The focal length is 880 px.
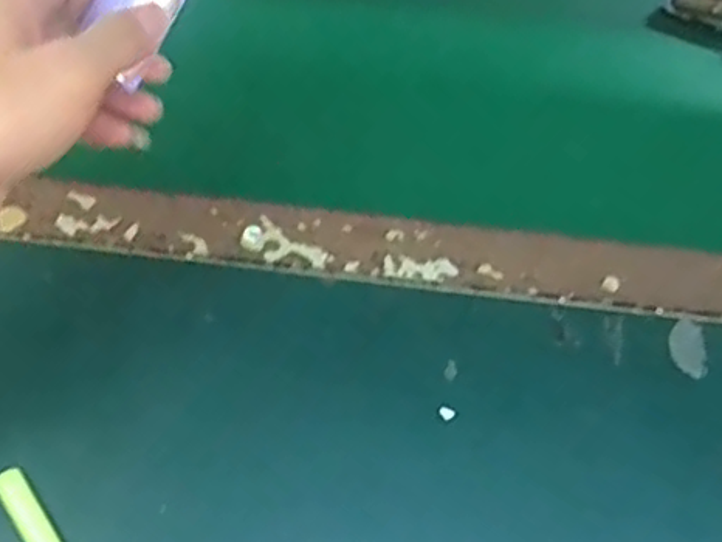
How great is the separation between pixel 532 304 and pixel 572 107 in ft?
0.669

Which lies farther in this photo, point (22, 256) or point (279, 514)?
point (22, 256)

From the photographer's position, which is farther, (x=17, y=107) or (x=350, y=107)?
(x=350, y=107)

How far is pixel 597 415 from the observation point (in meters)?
0.477

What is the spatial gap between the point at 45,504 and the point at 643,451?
1.016 ft

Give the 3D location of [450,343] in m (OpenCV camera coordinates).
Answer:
(0.048, 0.040, 0.482)

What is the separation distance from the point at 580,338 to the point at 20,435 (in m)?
0.306

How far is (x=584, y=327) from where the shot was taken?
501mm

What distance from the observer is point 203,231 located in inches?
19.63

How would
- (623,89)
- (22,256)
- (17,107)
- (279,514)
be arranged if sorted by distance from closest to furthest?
(17,107) → (279,514) → (22,256) → (623,89)

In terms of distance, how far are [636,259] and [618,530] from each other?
0.526ft

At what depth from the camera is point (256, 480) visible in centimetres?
43.8

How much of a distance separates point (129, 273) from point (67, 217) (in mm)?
48

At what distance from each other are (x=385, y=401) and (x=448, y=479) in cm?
5.2

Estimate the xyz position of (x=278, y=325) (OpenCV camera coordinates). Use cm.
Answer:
(-4.5, 3.0, 47.8)

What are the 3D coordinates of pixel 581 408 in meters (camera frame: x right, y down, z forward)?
(0.118, 0.074, 0.477)

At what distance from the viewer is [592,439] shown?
1.540 ft

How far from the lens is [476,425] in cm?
46.2

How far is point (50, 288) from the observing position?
478 mm

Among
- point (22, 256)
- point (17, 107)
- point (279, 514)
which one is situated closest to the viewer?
point (17, 107)

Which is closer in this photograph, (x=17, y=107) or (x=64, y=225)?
(x=17, y=107)

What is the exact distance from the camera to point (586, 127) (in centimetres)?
65.1

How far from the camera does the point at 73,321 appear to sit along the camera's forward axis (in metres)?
0.472
